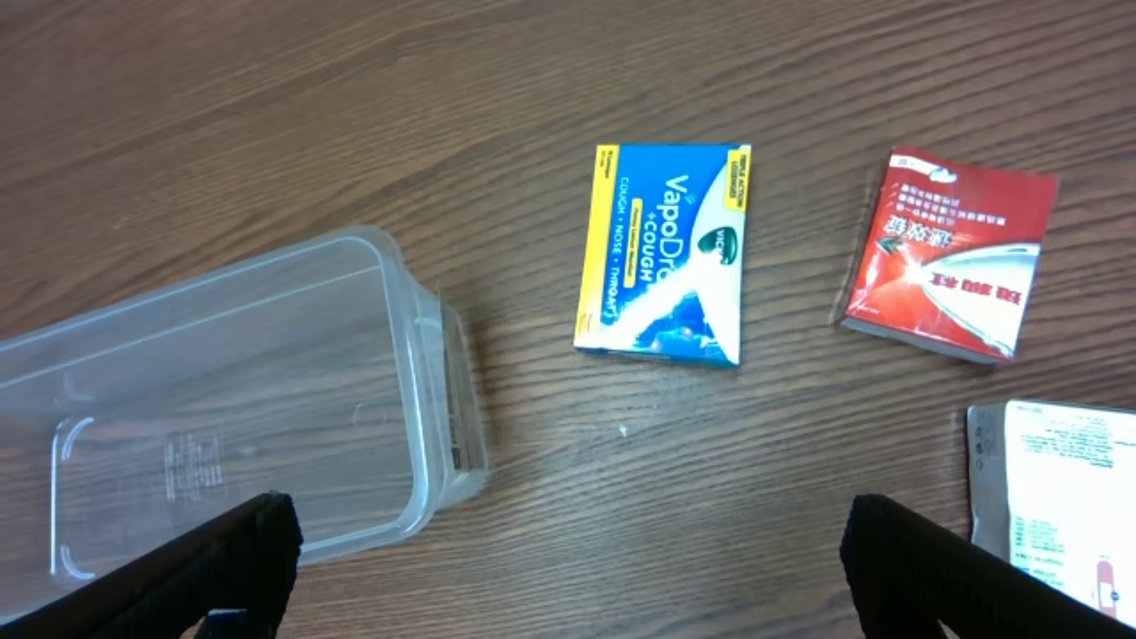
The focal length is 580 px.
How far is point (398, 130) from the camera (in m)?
0.38
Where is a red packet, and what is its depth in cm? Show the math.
Location: (946, 254)
Endpoints: (920, 346), (967, 166)
Size in pixels = sqrt((967 - 920)**2 + (346 - 166)**2) = 186 px
Physical size ~ 8.7 cm
Distance = focal length * physical size / size in pixels = 580 * 8.7 / 186 = 27.1 cm
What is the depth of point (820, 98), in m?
0.32
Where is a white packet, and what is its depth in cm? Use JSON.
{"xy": [1057, 497], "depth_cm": 22.2}
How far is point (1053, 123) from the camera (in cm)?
28.8
